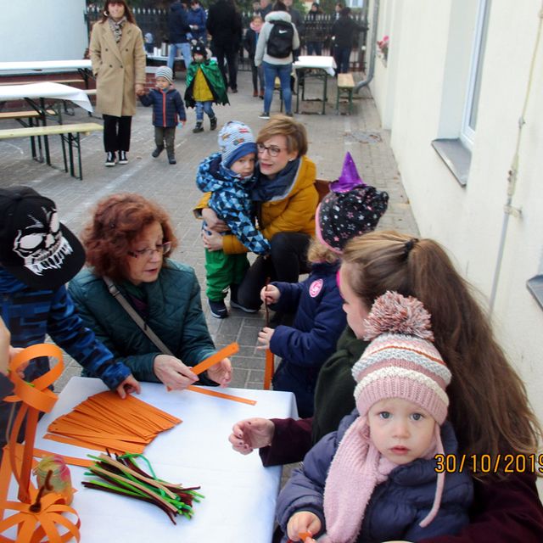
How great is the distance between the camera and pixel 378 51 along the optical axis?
13164 mm

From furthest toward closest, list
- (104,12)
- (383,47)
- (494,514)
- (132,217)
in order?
1. (383,47)
2. (104,12)
3. (132,217)
4. (494,514)

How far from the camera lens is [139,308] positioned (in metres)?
2.49

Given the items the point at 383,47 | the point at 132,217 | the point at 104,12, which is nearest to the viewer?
the point at 132,217

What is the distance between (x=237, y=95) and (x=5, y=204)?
43.5 ft

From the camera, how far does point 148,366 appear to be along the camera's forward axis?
2260 millimetres

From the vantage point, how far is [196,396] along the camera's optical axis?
2.14 metres

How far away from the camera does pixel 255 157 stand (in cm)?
383

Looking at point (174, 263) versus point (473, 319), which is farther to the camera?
point (174, 263)

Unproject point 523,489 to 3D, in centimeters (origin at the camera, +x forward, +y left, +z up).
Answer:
(144, -60, -52)

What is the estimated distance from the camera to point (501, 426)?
1428mm

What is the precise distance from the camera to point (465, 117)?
550 centimetres

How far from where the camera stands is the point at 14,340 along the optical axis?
2.08m

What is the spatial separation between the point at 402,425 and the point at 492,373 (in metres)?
0.29

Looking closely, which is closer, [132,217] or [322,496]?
[322,496]

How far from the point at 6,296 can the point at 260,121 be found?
9.75m

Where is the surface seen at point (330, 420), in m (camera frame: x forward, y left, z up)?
(1.72, -0.17, -0.42)

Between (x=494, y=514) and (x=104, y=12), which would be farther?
(x=104, y=12)

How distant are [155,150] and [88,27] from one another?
23.5 ft

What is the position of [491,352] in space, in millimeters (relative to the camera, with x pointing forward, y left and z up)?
(1463, -531, -196)

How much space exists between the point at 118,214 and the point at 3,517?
120 cm

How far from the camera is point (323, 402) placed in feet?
5.74

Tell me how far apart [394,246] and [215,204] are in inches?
96.4
